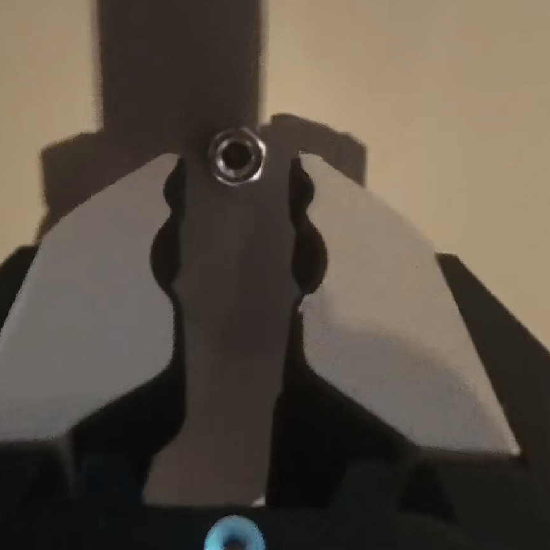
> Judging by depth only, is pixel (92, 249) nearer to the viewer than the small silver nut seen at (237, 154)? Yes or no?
Yes
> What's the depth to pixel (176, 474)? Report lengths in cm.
18.6 cm
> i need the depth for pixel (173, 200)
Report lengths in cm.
11.0 cm
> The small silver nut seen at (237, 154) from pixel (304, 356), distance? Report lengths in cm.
8.0 cm
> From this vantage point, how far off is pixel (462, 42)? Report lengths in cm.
15.1 cm
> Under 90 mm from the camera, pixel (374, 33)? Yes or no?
No
